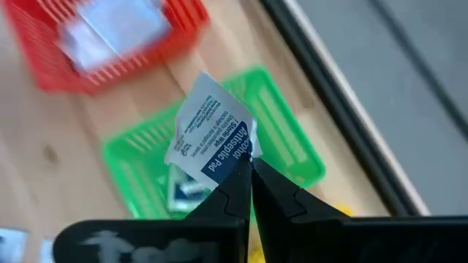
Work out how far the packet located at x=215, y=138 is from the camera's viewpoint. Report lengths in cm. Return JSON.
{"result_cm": 10.9}
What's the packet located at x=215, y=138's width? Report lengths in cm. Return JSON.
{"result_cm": 3.9}
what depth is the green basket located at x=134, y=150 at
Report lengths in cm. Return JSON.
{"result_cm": 21.8}
